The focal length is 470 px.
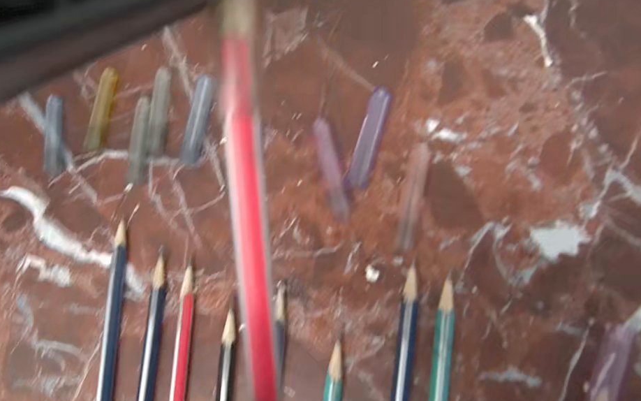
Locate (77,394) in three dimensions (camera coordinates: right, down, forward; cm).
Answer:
(-12.2, 9.0, 22.4)

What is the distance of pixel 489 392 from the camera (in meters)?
0.199

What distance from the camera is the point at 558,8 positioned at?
0.787 feet

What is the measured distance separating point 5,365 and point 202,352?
112 mm

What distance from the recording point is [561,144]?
22.2 cm

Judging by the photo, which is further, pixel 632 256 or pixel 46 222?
pixel 46 222

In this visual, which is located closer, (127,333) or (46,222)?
(127,333)

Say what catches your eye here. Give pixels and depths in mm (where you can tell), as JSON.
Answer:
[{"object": "red pencil", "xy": [251, 243]}, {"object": "purple sleeve", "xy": [616, 359], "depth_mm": 195}]

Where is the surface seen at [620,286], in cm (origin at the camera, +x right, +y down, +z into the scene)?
(11.8, 3.2, 20.3)

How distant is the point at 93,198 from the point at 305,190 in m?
0.121

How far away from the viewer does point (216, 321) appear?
223 millimetres

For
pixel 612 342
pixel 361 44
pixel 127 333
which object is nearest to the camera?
pixel 612 342

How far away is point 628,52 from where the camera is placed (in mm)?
229

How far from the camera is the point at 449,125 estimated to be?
232 millimetres

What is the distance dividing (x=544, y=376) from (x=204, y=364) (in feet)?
0.472

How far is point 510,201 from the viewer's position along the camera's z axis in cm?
21.8

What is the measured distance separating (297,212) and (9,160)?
0.185 meters

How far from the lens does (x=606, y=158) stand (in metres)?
0.217
